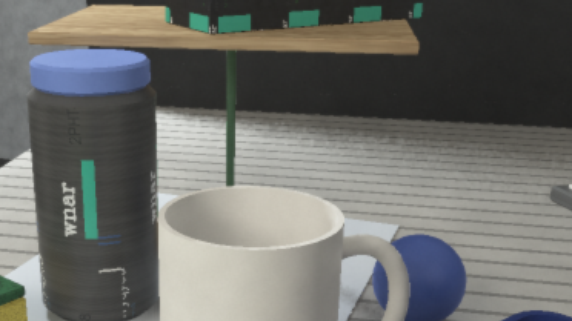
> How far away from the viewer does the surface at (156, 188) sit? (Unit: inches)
19.4 inches
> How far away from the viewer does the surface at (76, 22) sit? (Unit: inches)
22.6 inches
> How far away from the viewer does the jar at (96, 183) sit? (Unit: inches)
18.0 inches
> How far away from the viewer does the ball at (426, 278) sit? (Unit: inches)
18.9 inches
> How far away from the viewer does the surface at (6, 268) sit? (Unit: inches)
22.3 inches
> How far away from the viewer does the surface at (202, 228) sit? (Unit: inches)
16.6 inches
